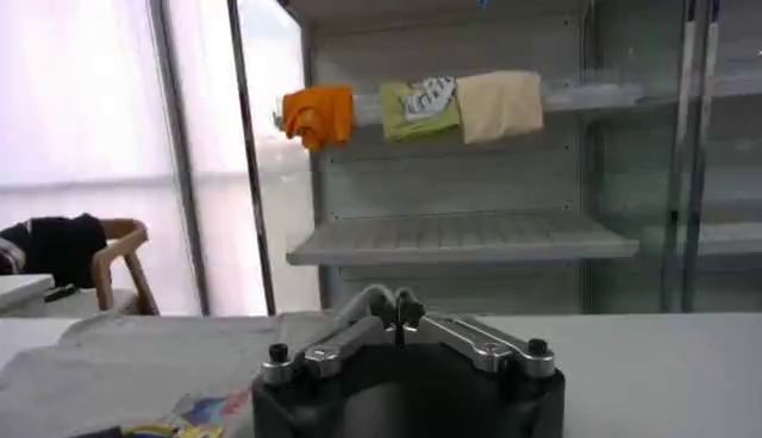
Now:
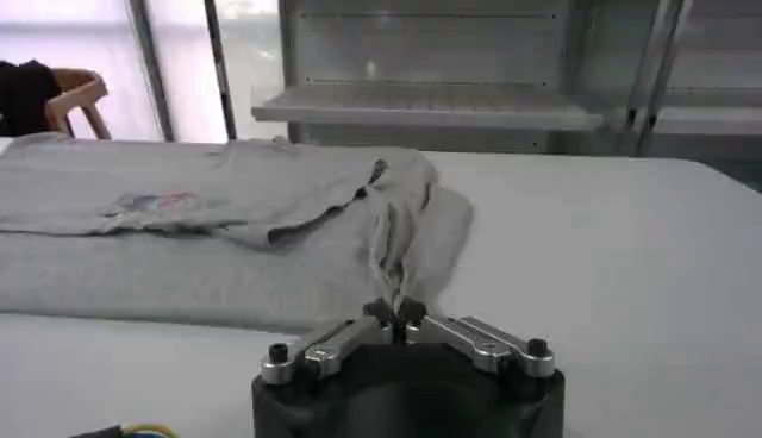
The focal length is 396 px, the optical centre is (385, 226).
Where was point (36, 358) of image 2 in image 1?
out of view
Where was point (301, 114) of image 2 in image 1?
[332, 257]
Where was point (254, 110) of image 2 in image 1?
[288, 255]
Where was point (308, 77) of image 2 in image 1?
[337, 216]
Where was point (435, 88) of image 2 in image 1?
[461, 219]
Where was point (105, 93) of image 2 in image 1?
[145, 239]
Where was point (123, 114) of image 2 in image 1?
[159, 256]
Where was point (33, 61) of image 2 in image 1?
[86, 214]
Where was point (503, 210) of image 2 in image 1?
[593, 407]
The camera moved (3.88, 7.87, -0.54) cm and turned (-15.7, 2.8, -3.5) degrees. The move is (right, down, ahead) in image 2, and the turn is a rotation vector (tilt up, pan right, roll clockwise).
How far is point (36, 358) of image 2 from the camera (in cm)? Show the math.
In image 1: out of view, so can't triangulate
Depth ≈ 20.0 cm
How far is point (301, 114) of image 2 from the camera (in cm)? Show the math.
In image 1: (332, 257)
Lens distortion: small
With the camera's turn undone = (332, 257) rotated by (15.7, -2.8, 3.5) degrees = (312, 143)
Parallax in y = 143 - 114 = 29 px
Pixels from centre = 143 - 226 = -83 px
Depth = (focal length × move down - pixels from centre × move ahead) / parallax = (396 × 7.87 - (-83) × (-0.54)) / 29 = (3116.52 - 44.82) / 29 = 3071.7 / 29 = 105.9 cm
